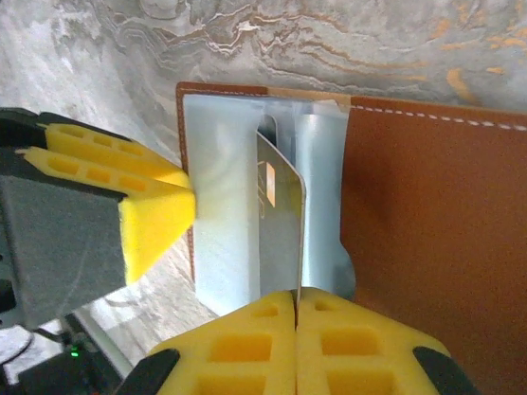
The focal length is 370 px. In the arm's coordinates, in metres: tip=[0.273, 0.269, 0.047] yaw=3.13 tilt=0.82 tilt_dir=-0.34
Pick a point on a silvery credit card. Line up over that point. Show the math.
Silvery credit card: pixel (281, 216)
Going straight down, the gripper lands at: (359, 270)
Gap right in the image ≈ -0.020 m
Gap up in the image ≈ 0.016 m
Image right, in the arm's axes = (cos(yaw), sin(yaw)) = (cos(3.13), sin(3.13)) = (-1.000, 0.012)
Image up, in the arm's axes = (-sin(yaw), cos(yaw)) = (-0.012, -1.000)
Move = gap right × image right + gap up × image up = -0.020 × (-1.000, 0.012) + 0.016 × (-0.012, -1.000) = (0.020, -0.016) m
New position = tip + move = (0.273, 0.269) + (0.020, -0.016) = (0.293, 0.253) m
Length of the move = √(0.020² + (-0.016)²) = 0.026 m
Lined up before moving (within 0.02 m)? 0.026 ≥ 0.02, so no
